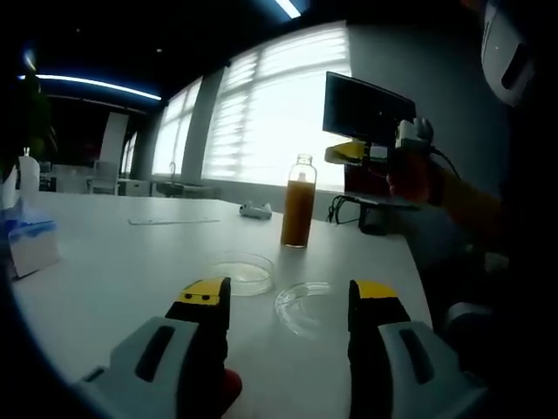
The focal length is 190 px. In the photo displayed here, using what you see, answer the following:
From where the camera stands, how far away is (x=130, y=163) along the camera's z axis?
3871 mm

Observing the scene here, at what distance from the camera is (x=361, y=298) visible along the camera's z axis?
0.271 ft

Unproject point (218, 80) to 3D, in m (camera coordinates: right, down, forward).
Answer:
(-1.045, -1.957, 2.315)

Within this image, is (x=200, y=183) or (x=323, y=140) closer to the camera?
(x=323, y=140)

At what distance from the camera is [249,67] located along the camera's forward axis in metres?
1.932

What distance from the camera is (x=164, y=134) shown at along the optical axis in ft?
10.720

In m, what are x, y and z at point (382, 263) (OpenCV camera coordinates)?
(0.207, 0.124, 0.337)

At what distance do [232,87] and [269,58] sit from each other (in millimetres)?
671

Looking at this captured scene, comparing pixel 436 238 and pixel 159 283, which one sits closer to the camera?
pixel 159 283

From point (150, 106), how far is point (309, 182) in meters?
5.225

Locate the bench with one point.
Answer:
(122, 253)

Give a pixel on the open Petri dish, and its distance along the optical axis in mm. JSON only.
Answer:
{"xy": [236, 271], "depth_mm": 259}

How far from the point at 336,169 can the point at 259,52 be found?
1.986 meters

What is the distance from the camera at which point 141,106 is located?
3.077 metres

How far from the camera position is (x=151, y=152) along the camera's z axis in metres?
3.471

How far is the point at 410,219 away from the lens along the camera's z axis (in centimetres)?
93.6

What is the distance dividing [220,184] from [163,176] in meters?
1.945

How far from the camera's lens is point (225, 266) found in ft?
0.884

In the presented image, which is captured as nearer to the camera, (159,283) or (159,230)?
(159,283)

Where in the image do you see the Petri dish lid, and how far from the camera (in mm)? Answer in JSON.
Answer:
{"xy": [308, 305], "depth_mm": 191}
